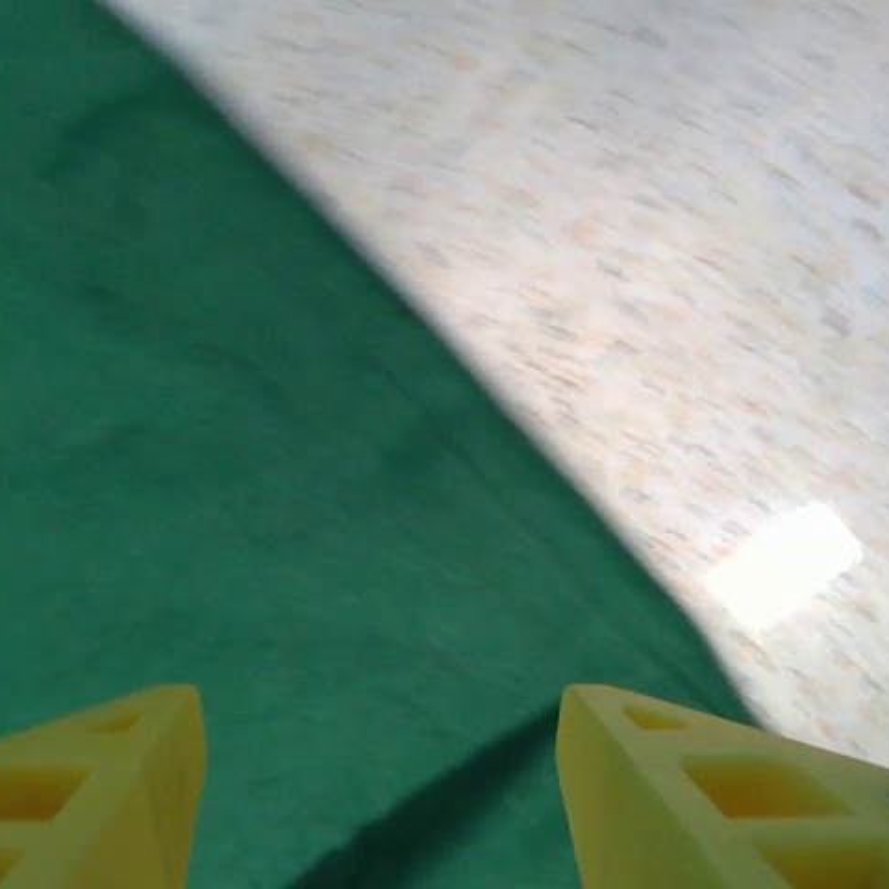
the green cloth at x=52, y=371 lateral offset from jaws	11.6 centimeters left
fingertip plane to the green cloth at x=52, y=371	17.8 centimeters
